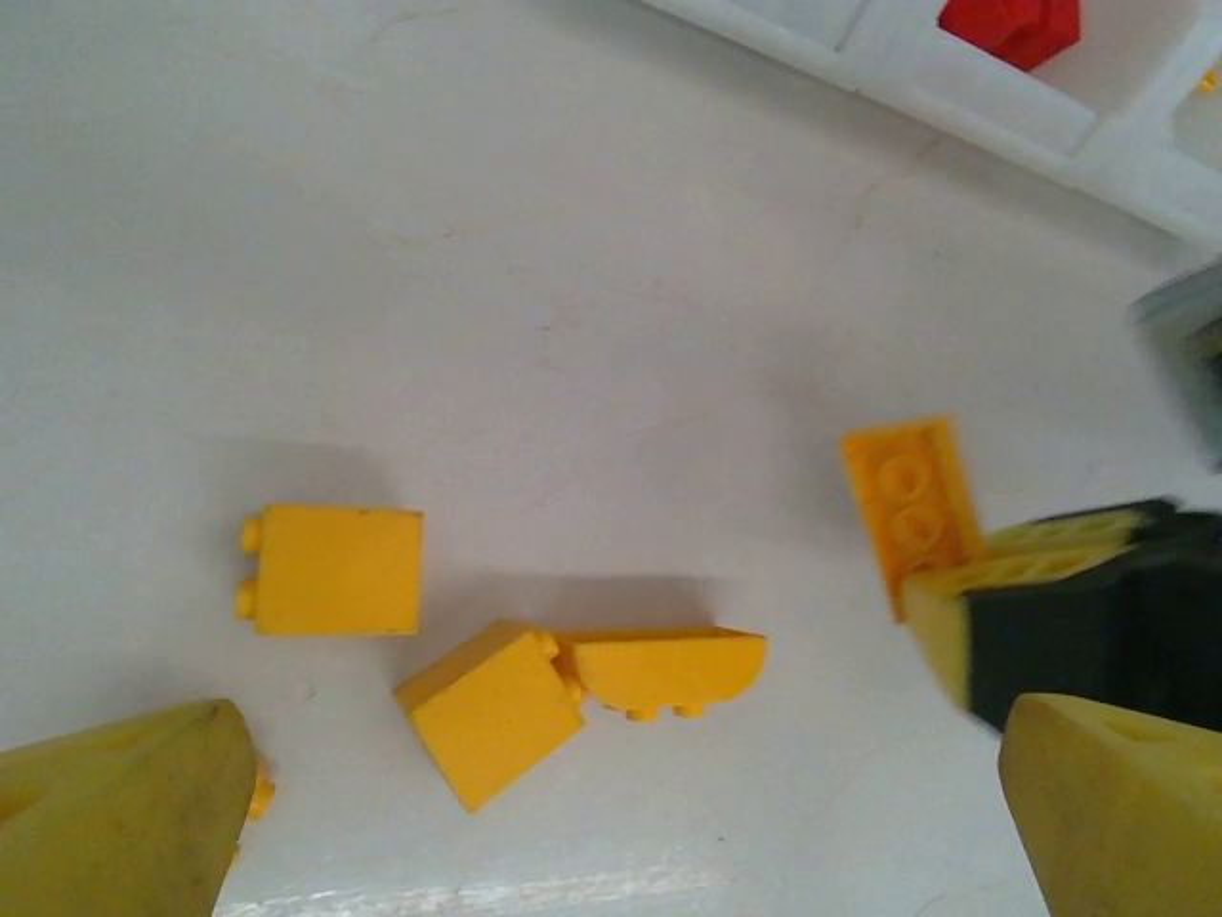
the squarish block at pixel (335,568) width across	4 centimetres
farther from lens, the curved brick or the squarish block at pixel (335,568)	the curved brick
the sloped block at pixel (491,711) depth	20 centimetres
